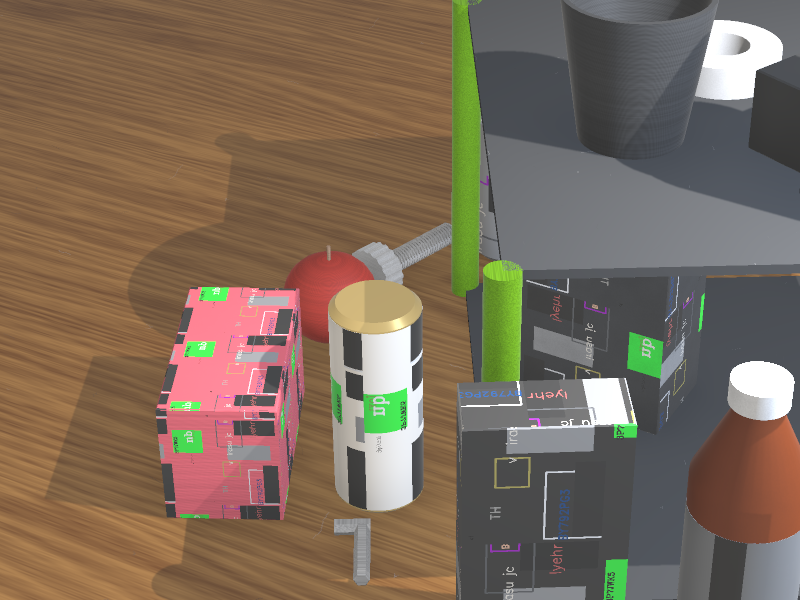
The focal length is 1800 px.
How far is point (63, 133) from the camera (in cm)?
148.3
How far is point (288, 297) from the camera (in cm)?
111.6
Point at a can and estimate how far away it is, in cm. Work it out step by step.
Location: (377, 394)
Opposite edges: (375, 280), (377, 512)
Span in pixels = √((377 − 375)² + (512 − 280)²) = 232 px
Real span ≈ 13.9 cm
Distance from the camera = focal length × real span / span in pixels = 1800 × 13.9 / 232 = 107.8 cm
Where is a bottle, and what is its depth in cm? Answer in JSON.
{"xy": [745, 496], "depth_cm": 85.5}
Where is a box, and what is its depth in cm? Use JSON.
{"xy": [232, 404], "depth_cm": 102.1}
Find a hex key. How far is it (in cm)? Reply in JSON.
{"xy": [360, 545], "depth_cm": 102.6}
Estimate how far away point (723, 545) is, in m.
0.870
